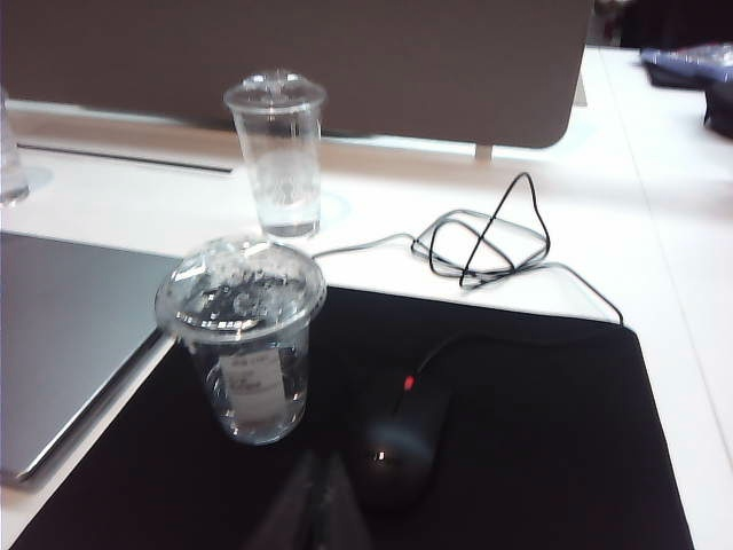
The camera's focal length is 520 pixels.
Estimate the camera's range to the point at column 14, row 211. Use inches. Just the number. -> 24.1
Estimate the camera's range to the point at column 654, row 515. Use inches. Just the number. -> 11.8
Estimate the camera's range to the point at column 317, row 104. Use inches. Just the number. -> 19.0
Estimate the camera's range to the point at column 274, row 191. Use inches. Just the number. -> 20.1
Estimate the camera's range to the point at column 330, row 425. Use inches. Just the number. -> 13.8
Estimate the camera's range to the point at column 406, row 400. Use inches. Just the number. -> 13.3
